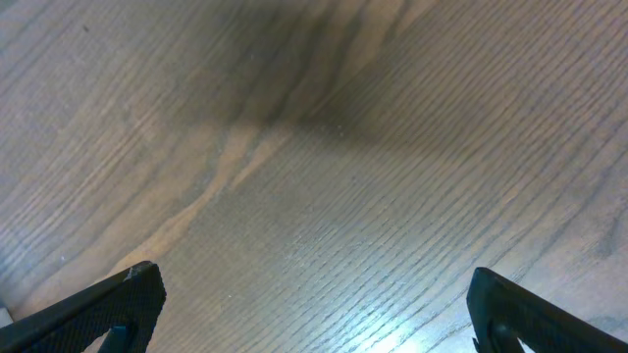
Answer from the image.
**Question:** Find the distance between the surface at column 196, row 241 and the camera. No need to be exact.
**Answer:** 23 cm

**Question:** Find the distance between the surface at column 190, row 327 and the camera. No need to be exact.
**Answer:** 23 cm

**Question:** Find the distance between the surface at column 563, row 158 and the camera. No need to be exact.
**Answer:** 19 cm

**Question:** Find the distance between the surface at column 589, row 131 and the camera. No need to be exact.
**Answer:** 19 cm

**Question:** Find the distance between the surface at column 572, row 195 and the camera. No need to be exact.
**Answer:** 19 cm

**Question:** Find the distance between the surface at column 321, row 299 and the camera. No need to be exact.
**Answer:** 21 cm

